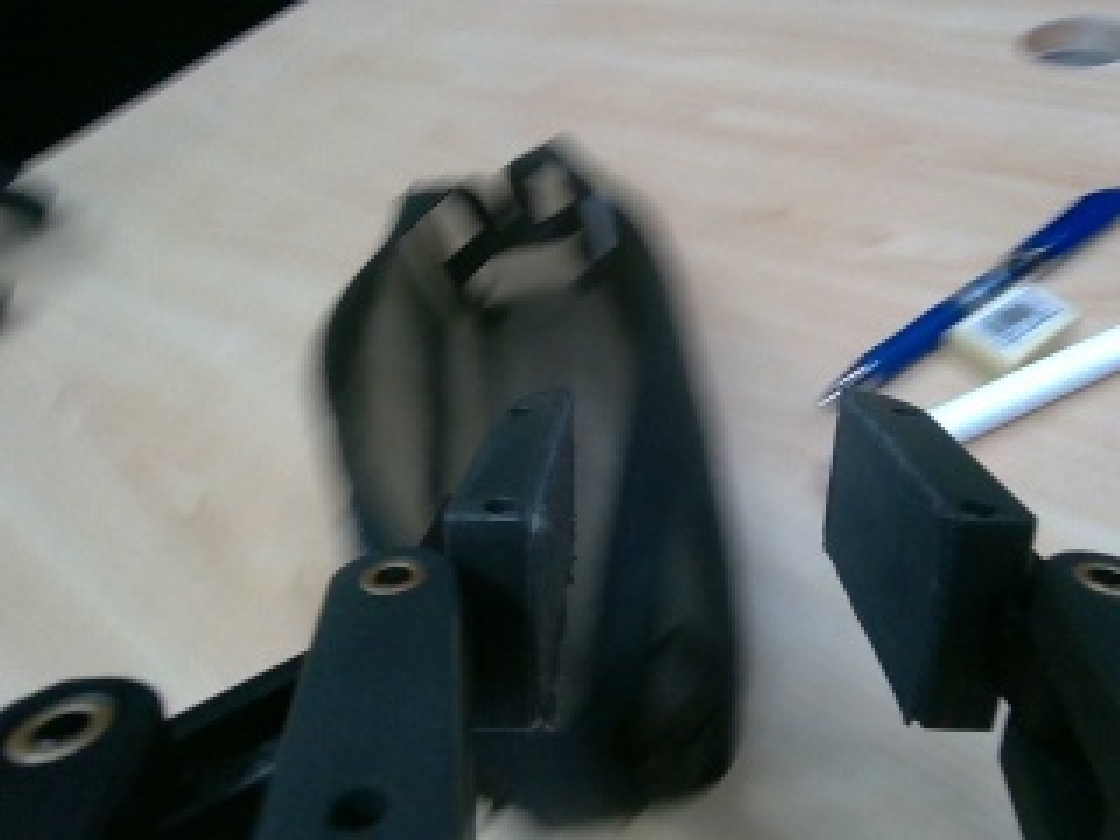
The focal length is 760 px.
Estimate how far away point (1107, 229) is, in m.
0.271
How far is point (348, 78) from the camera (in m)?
0.486
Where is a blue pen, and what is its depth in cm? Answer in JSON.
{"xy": [1097, 211], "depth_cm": 26.5}
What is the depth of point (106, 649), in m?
0.235
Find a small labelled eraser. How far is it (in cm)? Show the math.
Pixel: (1020, 323)
Endpoints: (970, 358), (1058, 300)
Apparent size = √((1058 − 970)² + (358 − 300)²) = 105 px
True size ≈ 3.4 cm
Distance from the camera = focal length × true size / apparent size = 760 × 3.4 / 105 = 24.6 cm
